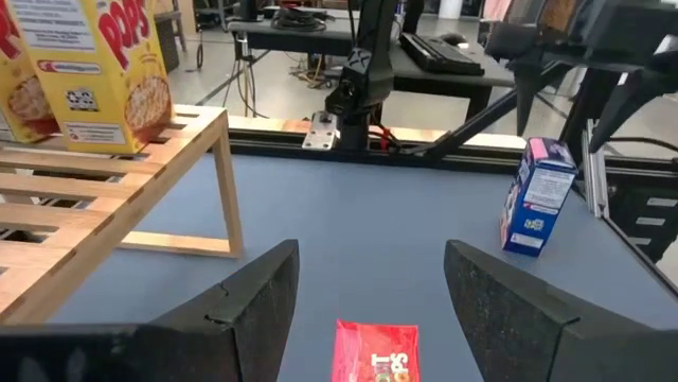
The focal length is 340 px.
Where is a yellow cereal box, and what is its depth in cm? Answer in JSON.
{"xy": [90, 37], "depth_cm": 18.4}
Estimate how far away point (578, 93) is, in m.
0.522
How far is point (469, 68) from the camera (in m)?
0.906
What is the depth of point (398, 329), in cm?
17.4
